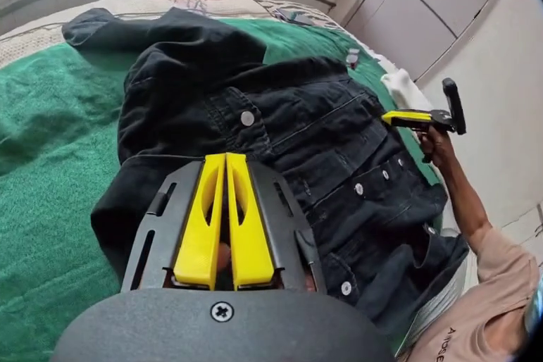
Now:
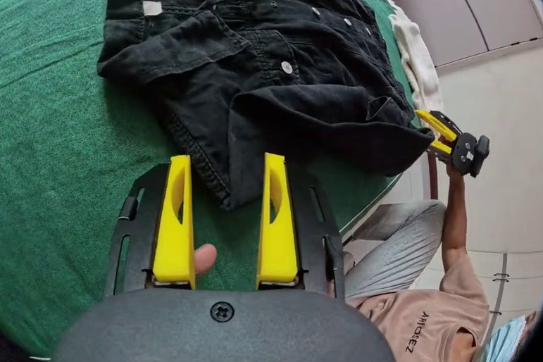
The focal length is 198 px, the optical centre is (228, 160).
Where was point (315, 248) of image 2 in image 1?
on the gripper
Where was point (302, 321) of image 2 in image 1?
on the gripper
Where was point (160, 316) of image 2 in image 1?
on the gripper
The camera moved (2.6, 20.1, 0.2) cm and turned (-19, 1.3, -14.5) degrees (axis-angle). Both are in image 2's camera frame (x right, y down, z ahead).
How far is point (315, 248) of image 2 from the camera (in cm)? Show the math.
Match in image 1: it moves with the camera, so can't triangulate
Depth by eye ≈ 7.0 cm
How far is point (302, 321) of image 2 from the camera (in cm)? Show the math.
Match in image 1: it moves with the camera, so can't triangulate
Depth by eye ≈ 4.3 cm
